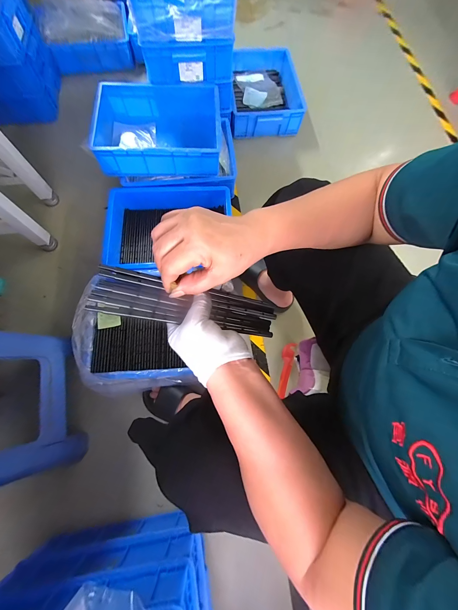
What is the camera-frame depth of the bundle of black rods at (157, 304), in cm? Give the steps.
Opposite edges: (91, 287), (271, 322)
Real size across the line of sight ≈ 23.0 cm
Size in pixels = √((271 − 91)² + (322 − 287)²) = 183 px
Focal length ≈ 240 px
Depth = focal length × real size ÷ size in pixels = 240 × 23.0 ÷ 183 = 30.2 cm
